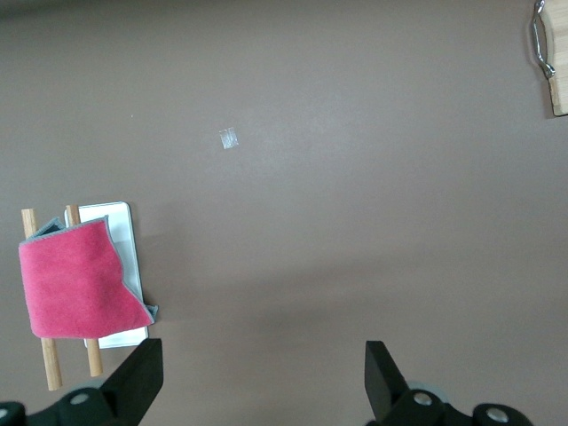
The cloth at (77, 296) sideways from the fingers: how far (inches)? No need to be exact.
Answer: Left by 11 inches
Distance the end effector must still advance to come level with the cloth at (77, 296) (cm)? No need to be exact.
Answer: 29 centimeters
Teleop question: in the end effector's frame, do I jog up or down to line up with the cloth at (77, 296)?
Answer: Down
